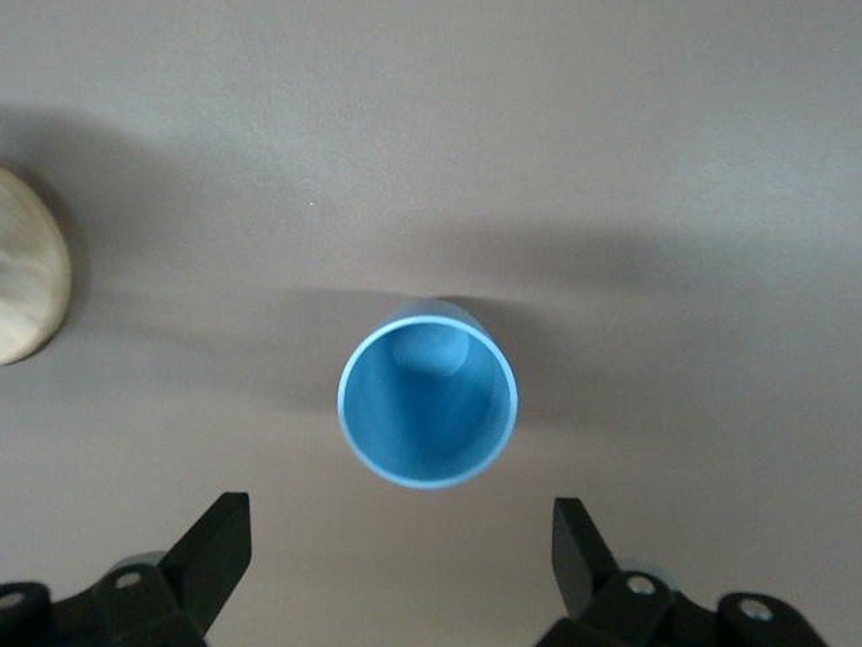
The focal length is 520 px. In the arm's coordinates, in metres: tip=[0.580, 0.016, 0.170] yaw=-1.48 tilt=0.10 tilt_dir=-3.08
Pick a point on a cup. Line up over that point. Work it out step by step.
Cup: at (426, 390)
Spot straight below the gripper: (419, 376)
Error right in the picture: about 0.004 m
Error up in the picture: about -0.008 m
Picture right, in the arm's axes = (cos(yaw), sin(yaw)) = (cos(-1.48), sin(-1.48)) = (0.091, -0.996)
Picture up, in the arm's axes = (-sin(yaw), cos(yaw)) = (0.996, 0.091)
Move = error right * picture right + error up * picture up = 0.004 * (0.091, -0.996) + (-0.008) * (0.996, 0.091) = (-0.008, -0.005) m
Goal = tip + move = (0.580, 0.016) + (-0.008, -0.005) = (0.572, 0.011) m
Distance to move = sqrt((-0.008)^2 + (-0.005)^2) = 0.009 m
Lined up already (within 0.02 m)? 0.009 < 0.02, so yes
